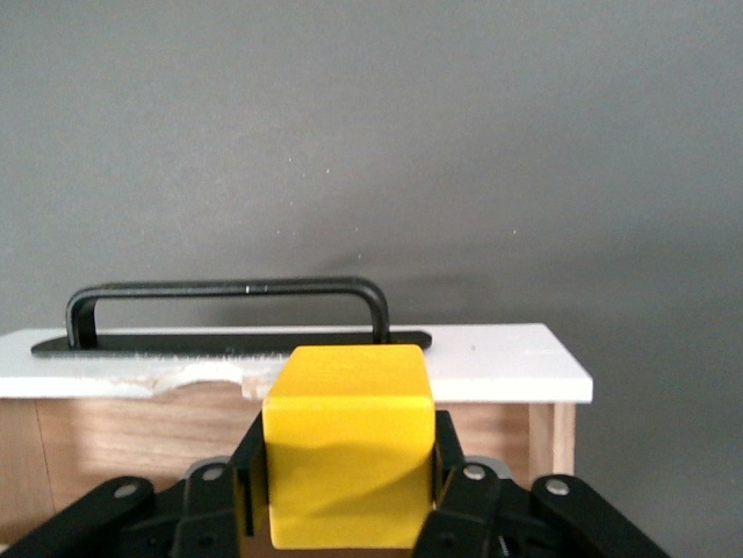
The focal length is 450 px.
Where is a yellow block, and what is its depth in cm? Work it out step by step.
Position in the image: (350, 442)
Opposite edges: (266, 446), (434, 446)
Span in pixels = 434 − 266 = 168 px
Physical span ≈ 4.9 cm
Depth = focal length × physical span ÷ span in pixels = 450 × 4.9 ÷ 168 = 13.1 cm
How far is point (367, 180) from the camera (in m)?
0.346
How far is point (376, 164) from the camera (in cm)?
34.2
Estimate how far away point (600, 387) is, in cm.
35.9
